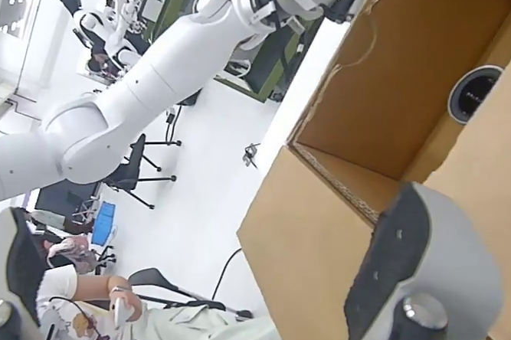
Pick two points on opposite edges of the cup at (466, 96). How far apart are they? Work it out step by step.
True size ≈ 5.1 cm
Opposite edges: (451, 117), (489, 65)
Size in the image = sqrt((489 - 451)^2 + (117 - 65)^2) = 64 px
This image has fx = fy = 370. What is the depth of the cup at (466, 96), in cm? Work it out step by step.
Distance = focal length * true size / size in the image = 370 * 5.1 / 64 = 29.5 cm
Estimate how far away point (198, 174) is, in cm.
300.0
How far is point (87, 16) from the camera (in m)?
3.087
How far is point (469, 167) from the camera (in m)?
0.193
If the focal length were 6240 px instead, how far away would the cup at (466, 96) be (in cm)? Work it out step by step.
Distance = focal length * true size / size in the image = 6240 * 5.1 / 64 = 497.2 cm
